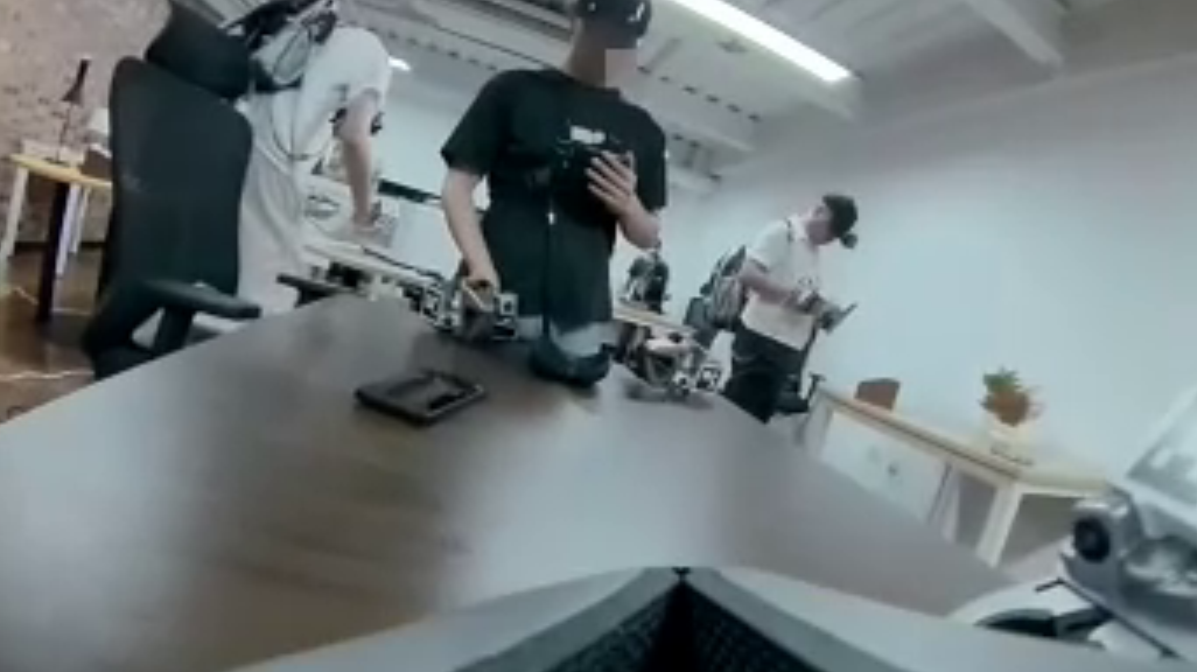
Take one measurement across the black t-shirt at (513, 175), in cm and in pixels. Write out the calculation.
True size ≈ 39.7 cm
Edges: (445, 143), (612, 222)
Size in pixels = sqrt((612 - 445)^2 + (222 - 143)^2) = 185 px
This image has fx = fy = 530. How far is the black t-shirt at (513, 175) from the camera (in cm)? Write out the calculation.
Depth = focal length * true size / size in pixels = 530 * 39.7 / 185 = 113.7 cm
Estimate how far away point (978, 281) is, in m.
2.563
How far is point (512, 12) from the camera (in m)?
3.601
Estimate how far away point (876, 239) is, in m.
3.321
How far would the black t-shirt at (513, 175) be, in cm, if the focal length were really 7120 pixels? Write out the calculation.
Depth = focal length * true size / size in pixels = 7120 * 39.7 / 185 = 1527.9 cm
